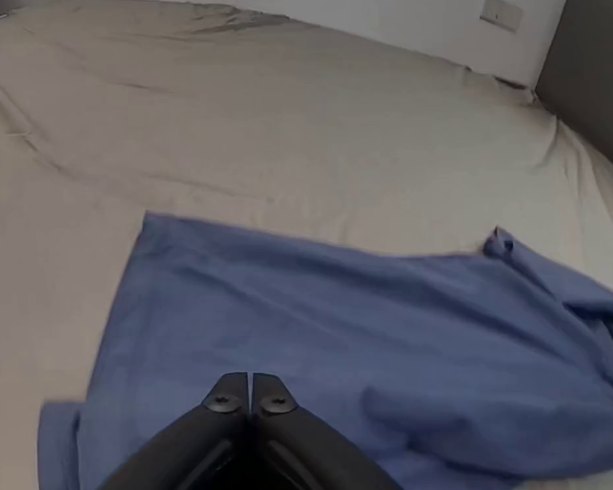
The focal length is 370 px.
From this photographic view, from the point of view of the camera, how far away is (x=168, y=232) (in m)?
0.286

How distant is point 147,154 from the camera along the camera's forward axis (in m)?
0.361

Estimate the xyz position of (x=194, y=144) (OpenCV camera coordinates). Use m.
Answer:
(-0.125, -0.113, 0.396)

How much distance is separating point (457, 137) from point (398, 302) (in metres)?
0.447

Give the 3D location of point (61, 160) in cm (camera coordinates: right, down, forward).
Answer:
(-24.7, -8.3, 31.7)

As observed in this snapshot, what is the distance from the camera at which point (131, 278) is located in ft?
0.803

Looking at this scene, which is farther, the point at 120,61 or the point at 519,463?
the point at 120,61

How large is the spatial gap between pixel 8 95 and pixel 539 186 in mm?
860

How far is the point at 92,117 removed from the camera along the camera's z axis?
393mm

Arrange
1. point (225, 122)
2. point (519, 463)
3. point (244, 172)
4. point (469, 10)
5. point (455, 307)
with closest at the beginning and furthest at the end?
point (519, 463)
point (455, 307)
point (244, 172)
point (225, 122)
point (469, 10)

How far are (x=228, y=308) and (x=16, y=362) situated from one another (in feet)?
0.487

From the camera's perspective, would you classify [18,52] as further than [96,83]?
Yes

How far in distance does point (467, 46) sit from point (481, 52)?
0.216 feet

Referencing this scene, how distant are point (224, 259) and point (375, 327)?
4.92 inches

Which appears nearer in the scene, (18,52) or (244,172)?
(244,172)

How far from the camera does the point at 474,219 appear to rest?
16.73 inches

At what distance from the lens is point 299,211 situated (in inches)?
13.84

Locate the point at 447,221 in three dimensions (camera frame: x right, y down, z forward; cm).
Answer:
(15.9, -2.5, 40.4)

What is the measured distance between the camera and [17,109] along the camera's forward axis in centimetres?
37.0

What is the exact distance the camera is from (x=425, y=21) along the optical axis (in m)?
1.165

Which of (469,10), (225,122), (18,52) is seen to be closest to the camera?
(225,122)

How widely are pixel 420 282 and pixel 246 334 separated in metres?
0.148

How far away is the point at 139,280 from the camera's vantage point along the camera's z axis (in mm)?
246
